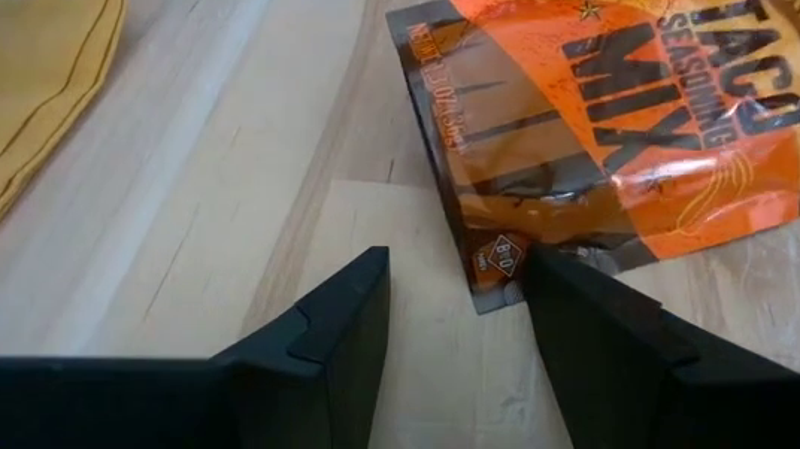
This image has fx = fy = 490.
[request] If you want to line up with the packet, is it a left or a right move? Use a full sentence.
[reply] Measured against the claw, the packet lies right.
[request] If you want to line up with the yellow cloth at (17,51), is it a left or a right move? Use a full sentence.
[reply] Measured against the claw, the yellow cloth lies left.
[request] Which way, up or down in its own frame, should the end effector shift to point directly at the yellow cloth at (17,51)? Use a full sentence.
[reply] In the tool frame, pointing straight at the yellow cloth at (17,51) requires the gripper to move up.
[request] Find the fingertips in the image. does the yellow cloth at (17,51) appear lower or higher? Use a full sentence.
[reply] In the image, the yellow cloth at (17,51) appears higher than the fingertips.
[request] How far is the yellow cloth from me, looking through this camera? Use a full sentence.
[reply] The range from the camera to the yellow cloth is 14.4 centimeters.
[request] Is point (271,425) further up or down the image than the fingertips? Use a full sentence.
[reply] Point (271,425) is further down in the image.
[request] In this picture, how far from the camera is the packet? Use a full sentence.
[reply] The packet sits 9.6 centimeters from the camera.
